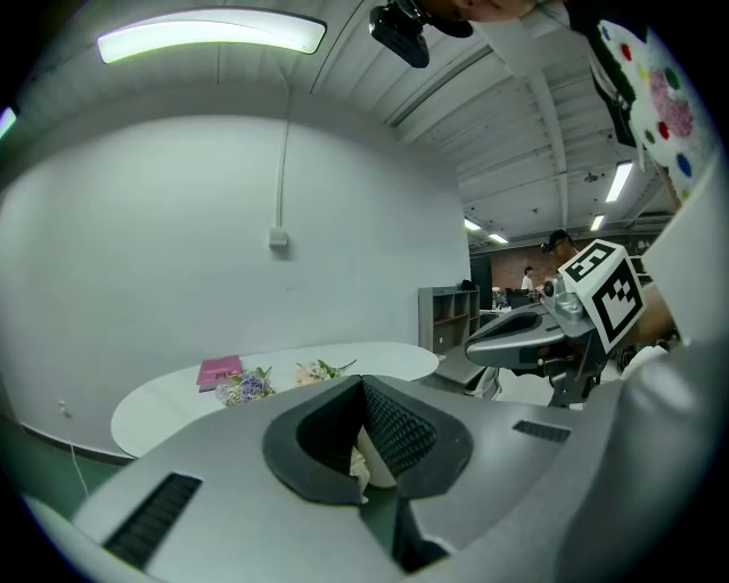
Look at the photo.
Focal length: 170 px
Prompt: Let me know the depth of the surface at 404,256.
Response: The surface at 404,256 sits about 1.2 metres away.

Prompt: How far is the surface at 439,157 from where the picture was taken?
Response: Depth: 1.5 metres.

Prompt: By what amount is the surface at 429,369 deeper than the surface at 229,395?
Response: That's about 0.2 metres.

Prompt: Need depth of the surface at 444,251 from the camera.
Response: The depth is 1.4 metres.

